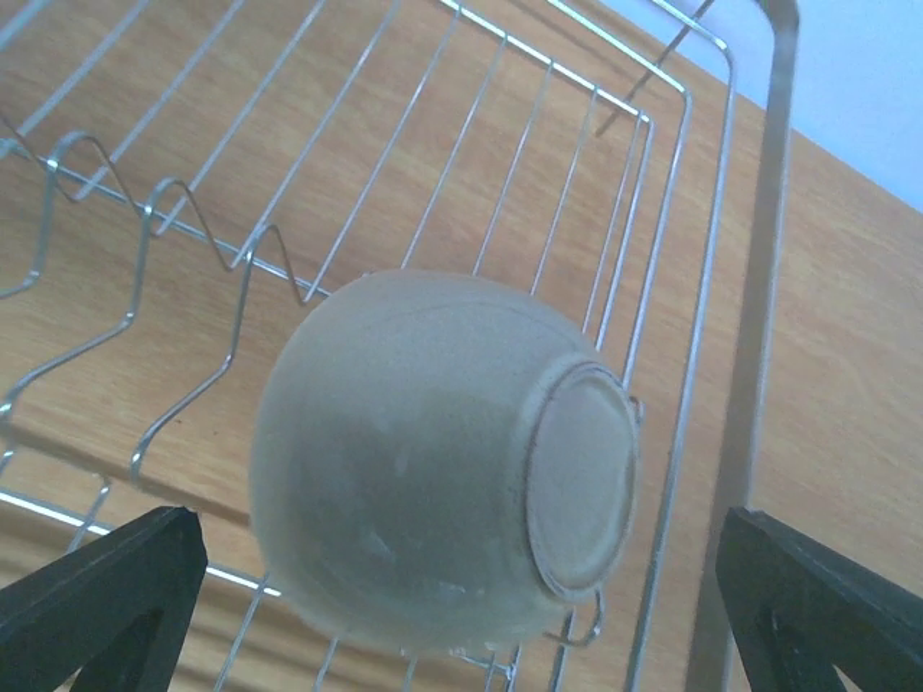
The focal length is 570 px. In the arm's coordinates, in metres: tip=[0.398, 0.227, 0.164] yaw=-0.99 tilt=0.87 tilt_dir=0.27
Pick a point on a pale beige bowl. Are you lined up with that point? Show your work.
Pale beige bowl: pixel (443, 472)
Going straight down, the gripper lands at: (413, 546)
Offset right in the image ≈ 0.004 m
Offset up in the image ≈ 0.015 m
Image right, in the arm's axes = (cos(yaw), sin(yaw)) = (cos(-0.99), sin(-0.99)) = (0.549, -0.836)
Image up, in the arm's axes = (-sin(yaw), cos(yaw)) = (0.836, 0.549)
Move = offset right × image right + offset up × image up = 0.004 × (0.549, -0.836) + 0.015 × (0.836, 0.549) = (0.015, 0.005) m
Goal = tip + move = (0.398, 0.227) + (0.015, 0.005) = (0.413, 0.232) m
Distance to move = √(0.015² + 0.005²) = 0.016 m
Lined up (within 0.02 m)? 0.016 < 0.02, so yes
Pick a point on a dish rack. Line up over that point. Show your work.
Dish rack: pixel (607, 108)
Going straight down, the gripper lands at: (413, 546)
Offset right in the image ≈ 0.151 m
Offset up in the image ≈ 0.268 m
Image right, in the arm's axes = (cos(yaw), sin(yaw)) = (cos(-0.99), sin(-0.99)) = (0.549, -0.836)
Image up, in the arm's axes = (-sin(yaw), cos(yaw)) = (0.836, 0.549)
Move = offset right × image right + offset up × image up = 0.151 × (0.549, -0.836) + 0.268 × (0.836, 0.549) = (0.307, 0.021) m
Goal = tip + move = (0.398, 0.227) + (0.307, 0.021) = (0.705, 0.248) m
Distance to move = √(0.307² + 0.021²) = 0.308 m
Lined up before moving (within 0.02 m)? 0.308 ≥ 0.02, so no
